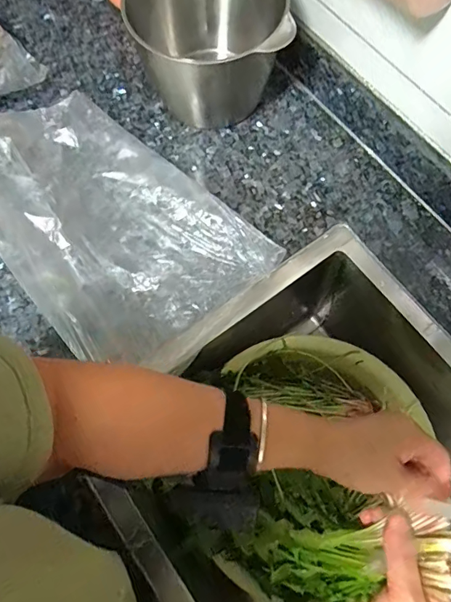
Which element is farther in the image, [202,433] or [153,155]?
[153,155]

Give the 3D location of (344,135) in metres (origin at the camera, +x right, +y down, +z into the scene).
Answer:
(0.160, -0.224, 0.592)

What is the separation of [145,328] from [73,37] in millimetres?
478

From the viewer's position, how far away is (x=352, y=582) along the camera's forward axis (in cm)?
38.4

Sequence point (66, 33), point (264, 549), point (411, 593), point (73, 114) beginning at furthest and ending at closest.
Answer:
point (66, 33) → point (73, 114) → point (264, 549) → point (411, 593)

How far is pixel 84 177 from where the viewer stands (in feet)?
1.825

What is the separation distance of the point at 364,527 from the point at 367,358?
0.853ft

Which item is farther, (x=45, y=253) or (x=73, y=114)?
(x=73, y=114)

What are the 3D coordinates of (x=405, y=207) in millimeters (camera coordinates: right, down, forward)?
(228, -119, 553)

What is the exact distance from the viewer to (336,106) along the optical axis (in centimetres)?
58.5

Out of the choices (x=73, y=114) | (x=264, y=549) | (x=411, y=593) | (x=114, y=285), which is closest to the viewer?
(x=411, y=593)

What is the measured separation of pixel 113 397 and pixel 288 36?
0.411 m

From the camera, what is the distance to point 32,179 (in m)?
0.506

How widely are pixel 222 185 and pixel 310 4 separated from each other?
24.4cm

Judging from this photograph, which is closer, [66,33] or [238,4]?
[238,4]

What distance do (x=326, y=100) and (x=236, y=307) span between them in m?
0.319

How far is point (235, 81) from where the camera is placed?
0.555 meters

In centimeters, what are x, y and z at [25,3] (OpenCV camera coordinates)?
(-30.7, -45.6, 67.8)

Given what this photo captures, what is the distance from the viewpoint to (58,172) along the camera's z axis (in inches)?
20.93

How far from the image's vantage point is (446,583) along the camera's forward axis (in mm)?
316

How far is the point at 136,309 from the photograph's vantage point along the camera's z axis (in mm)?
508

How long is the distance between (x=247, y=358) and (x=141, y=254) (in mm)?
195

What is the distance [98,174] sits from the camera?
1.837ft
